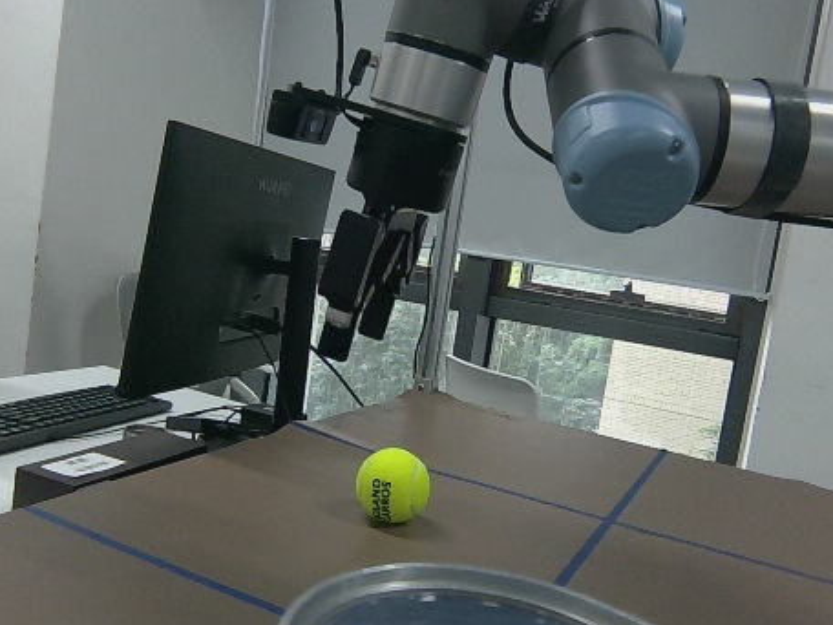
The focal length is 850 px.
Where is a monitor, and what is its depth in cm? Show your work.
Position in the image: (225, 289)
Opposite edges: (213, 379), (257, 147)
Span in the image = sqrt((257 - 213)**2 + (379 - 147)**2) = 236 px
Actual span ~ 31.2 cm
Depth = focal length * actual span / span in the image = 850 * 31.2 / 236 = 112.4 cm
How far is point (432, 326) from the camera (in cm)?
136.5
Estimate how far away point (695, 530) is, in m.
0.89
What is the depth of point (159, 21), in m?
2.41
